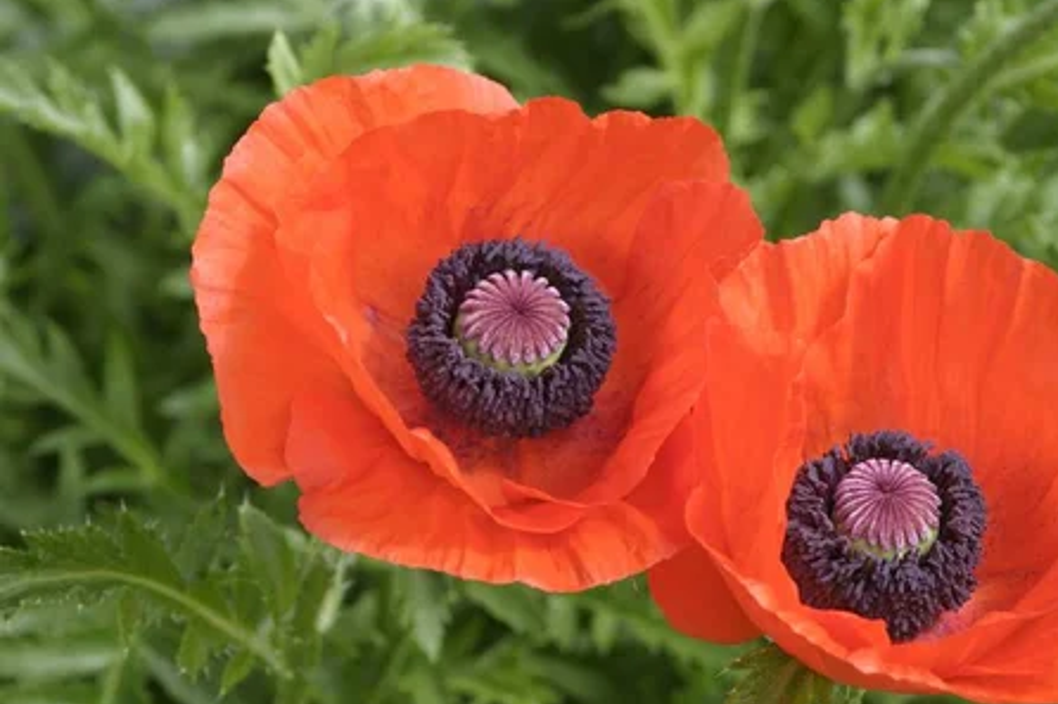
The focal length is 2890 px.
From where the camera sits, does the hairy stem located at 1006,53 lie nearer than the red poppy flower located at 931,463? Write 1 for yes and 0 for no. 0
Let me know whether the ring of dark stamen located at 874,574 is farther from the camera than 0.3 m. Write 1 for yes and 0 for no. 1
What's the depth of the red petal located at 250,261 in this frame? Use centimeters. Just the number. 57.3
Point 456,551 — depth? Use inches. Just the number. 21.7
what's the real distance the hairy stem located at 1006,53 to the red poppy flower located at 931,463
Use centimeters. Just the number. 19.4
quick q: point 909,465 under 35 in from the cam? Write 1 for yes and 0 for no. 1
